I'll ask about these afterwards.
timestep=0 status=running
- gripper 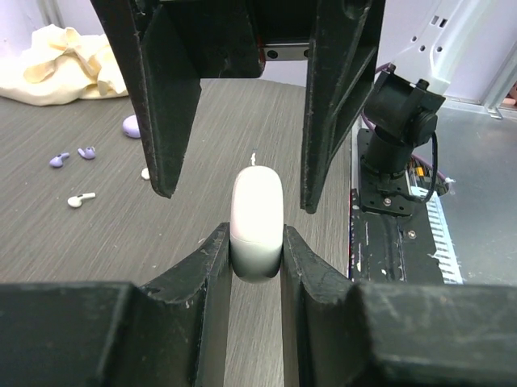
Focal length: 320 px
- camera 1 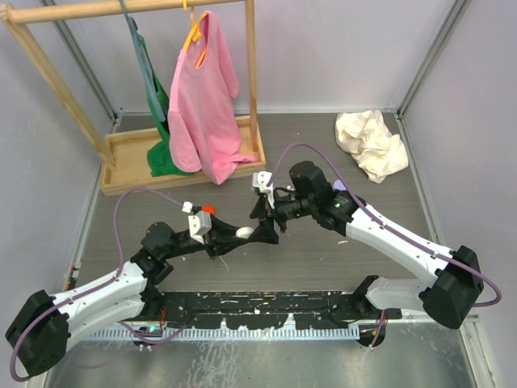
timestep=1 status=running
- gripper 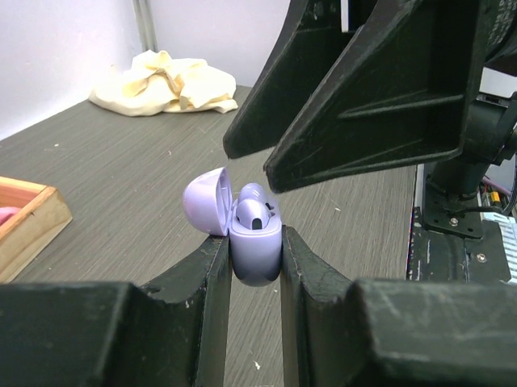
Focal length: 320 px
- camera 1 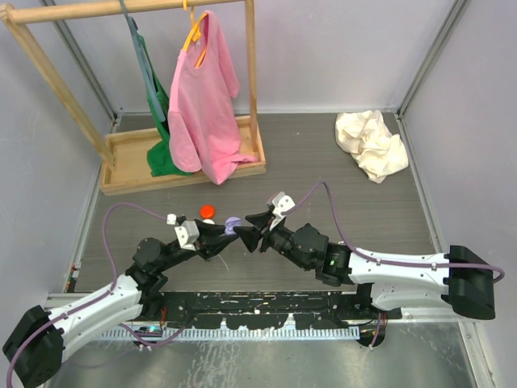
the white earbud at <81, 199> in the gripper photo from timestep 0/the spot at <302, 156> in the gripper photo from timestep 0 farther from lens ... the white earbud at <81, 199> in the gripper photo from timestep 0
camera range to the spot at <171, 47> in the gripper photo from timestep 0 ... 6 in
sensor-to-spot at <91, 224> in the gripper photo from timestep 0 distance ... 15 in
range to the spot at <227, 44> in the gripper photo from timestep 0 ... 6 in
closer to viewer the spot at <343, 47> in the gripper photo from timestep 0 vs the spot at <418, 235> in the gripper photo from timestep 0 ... the spot at <343, 47> in the gripper photo from timestep 0
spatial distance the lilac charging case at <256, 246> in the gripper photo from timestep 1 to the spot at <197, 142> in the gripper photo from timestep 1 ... 19 in
